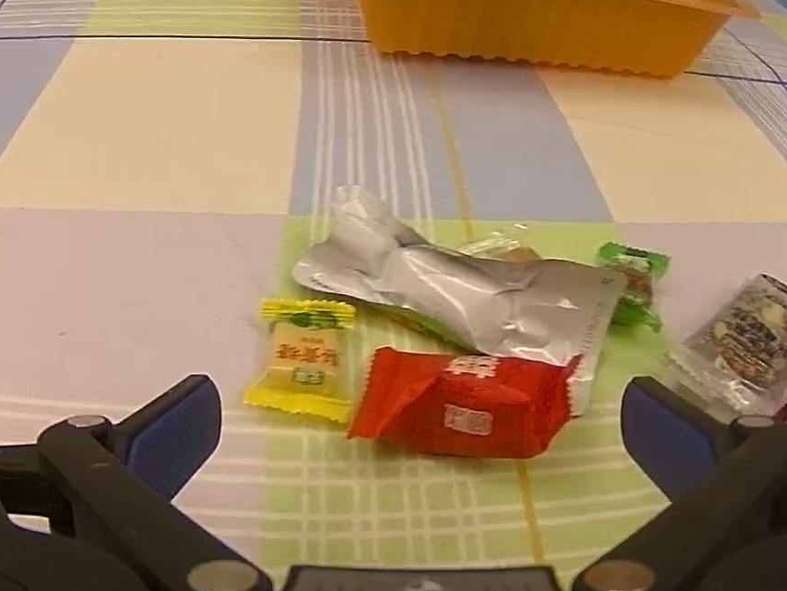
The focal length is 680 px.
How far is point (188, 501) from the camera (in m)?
0.173
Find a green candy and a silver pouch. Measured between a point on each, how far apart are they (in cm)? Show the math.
Green candy: pixel (636, 281), depth ≈ 25.4 cm
Silver pouch: pixel (477, 295), depth ≈ 22.7 cm
Offset across the image ≈ 6.5 cm
Depth offset = 25.4 − 22.7 = 2.7 cm
Distance = √(offset across the image² + depth offset²) = √(6.5² + 2.7²) = 7.0 cm
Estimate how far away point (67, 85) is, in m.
0.340
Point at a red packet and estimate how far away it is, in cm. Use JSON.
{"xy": [468, 408], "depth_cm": 18.3}
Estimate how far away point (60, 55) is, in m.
0.363
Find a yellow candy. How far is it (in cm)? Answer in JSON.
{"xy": [300, 363], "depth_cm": 20.5}
